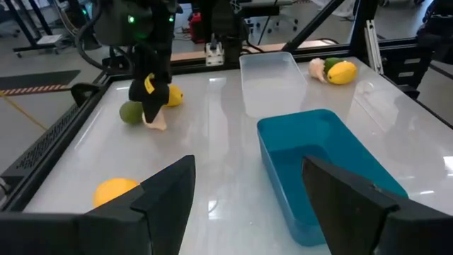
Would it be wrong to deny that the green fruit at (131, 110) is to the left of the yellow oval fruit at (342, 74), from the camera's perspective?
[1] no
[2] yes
2
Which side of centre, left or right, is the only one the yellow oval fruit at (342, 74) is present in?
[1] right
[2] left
1
